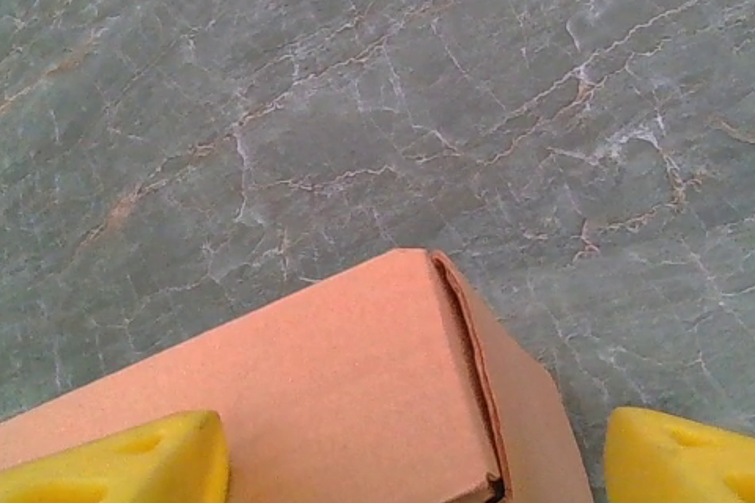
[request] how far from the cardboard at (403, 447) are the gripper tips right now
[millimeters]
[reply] approx. 7 millimeters
